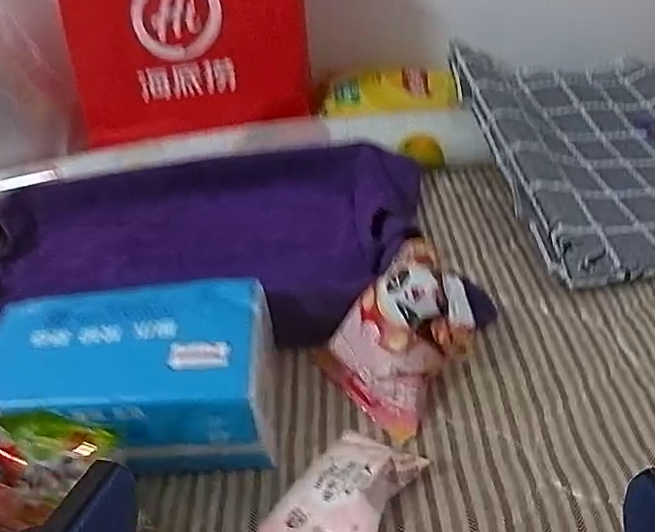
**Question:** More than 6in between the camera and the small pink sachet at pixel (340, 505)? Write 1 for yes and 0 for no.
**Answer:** 1

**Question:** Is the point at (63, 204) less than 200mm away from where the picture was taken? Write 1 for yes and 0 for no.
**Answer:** 0

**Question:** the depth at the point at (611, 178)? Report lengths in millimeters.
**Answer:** 425mm.

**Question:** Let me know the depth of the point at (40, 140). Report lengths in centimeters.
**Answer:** 54.7cm.

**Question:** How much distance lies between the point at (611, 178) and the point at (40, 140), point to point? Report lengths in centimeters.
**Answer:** 53.0cm.

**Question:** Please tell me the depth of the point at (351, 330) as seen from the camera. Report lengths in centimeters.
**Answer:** 30.1cm.

